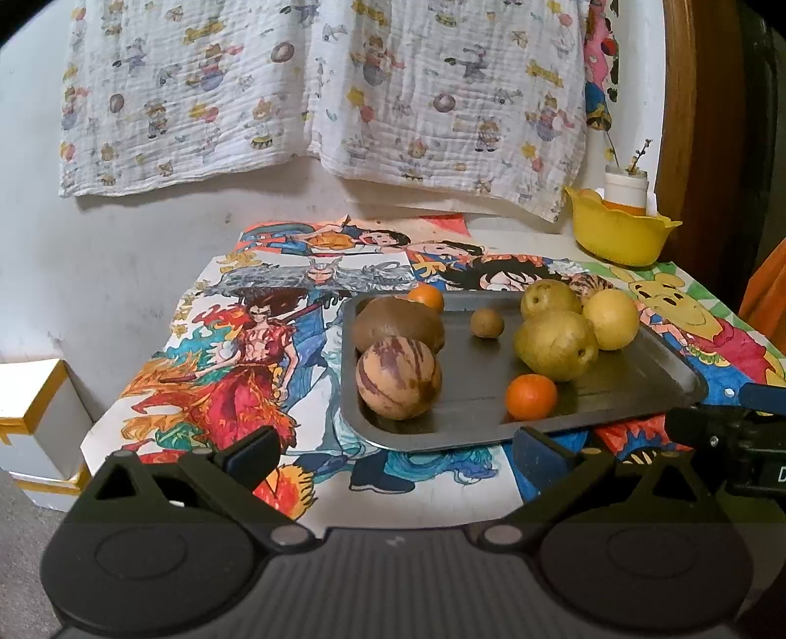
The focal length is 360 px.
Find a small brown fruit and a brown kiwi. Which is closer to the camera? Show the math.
Small brown fruit: pixel (486, 322), depth: about 30.6 cm
Brown kiwi: pixel (398, 324), depth: about 24.5 cm
Compare the depths: 24.5 < 30.6
Answer: brown kiwi
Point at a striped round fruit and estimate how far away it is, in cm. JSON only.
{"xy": [398, 377], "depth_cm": 19.7}
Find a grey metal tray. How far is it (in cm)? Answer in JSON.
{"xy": [638, 389], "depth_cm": 25.5}
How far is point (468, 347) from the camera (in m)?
0.301
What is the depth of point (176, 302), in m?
0.610
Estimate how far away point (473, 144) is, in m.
0.526
